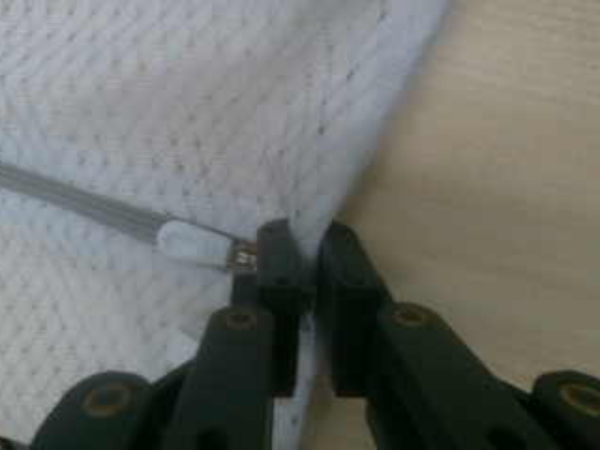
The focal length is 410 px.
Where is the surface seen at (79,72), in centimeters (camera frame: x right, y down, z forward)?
(-6.3, -4.4, 11.1)

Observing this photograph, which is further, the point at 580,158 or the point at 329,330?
the point at 580,158

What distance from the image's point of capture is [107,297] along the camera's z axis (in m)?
0.108

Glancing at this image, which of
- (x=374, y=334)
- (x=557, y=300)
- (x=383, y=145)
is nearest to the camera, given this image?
(x=374, y=334)

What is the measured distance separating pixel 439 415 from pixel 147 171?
0.079 metres

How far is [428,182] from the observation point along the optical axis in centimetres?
11.5

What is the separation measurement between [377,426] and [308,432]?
2.34 inches

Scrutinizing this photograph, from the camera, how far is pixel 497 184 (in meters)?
0.113

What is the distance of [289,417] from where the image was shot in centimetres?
11.4

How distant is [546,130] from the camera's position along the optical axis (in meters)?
0.109

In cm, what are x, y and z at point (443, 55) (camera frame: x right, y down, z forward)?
(3.4, -4.1, 10.1)

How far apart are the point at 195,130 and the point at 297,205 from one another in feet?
0.097

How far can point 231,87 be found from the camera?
0.091m

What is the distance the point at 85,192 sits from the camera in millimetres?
99

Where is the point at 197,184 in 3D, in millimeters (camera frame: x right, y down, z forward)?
(-24, -10, 95)

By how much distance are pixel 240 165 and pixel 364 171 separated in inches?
1.10

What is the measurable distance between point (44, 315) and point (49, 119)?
5.8 centimetres

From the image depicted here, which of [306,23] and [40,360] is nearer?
[306,23]

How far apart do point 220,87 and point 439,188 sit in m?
0.064

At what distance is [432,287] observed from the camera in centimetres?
12.0

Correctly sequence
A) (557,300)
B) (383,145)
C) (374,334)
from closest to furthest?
(374,334), (383,145), (557,300)

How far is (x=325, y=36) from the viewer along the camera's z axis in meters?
0.086

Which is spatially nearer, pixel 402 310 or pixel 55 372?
pixel 402 310
